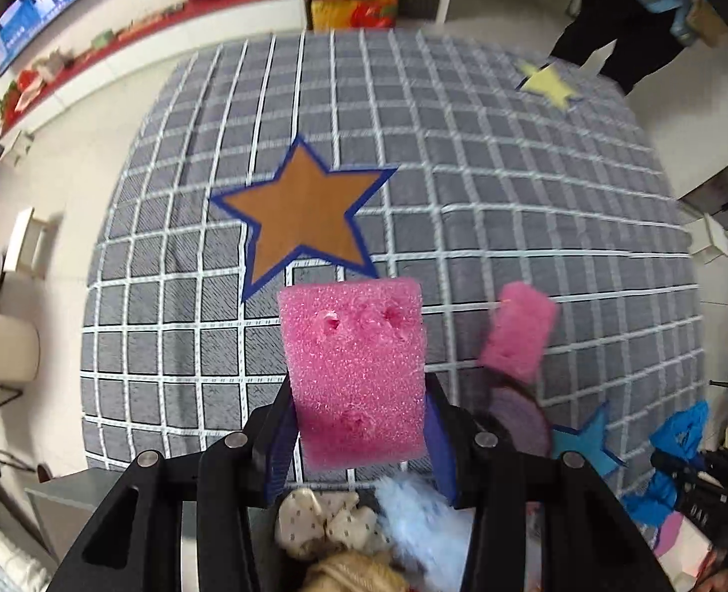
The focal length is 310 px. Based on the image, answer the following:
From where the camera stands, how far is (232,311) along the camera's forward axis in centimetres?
21.0

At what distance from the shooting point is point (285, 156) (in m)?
0.240

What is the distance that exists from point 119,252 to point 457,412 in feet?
0.957

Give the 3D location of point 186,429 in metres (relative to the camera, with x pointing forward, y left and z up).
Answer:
(0.189, 0.134, -0.100)

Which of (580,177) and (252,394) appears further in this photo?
(580,177)

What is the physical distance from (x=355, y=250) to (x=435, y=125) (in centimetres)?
14.9

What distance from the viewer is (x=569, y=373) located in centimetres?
20.5

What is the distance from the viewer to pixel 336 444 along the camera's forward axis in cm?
9.9

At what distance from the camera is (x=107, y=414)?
0.183 metres

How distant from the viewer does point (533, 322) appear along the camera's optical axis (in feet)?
0.650

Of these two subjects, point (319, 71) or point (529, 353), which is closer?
point (529, 353)

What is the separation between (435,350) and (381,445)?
0.383 feet

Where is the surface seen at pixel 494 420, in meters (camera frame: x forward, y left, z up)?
(0.193, -0.094, -0.088)

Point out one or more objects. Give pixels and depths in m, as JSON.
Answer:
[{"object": "orange star", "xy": [302, 217], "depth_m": 0.227}, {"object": "bed", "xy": [518, 212], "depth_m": 0.234}, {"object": "pink foam block", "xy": [355, 362], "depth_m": 0.096}]

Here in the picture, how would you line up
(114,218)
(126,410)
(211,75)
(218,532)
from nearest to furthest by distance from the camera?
1. (218,532)
2. (126,410)
3. (114,218)
4. (211,75)

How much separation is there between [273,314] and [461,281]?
0.138 m

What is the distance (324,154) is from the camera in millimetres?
241

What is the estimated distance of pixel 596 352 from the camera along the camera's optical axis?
8.22 inches
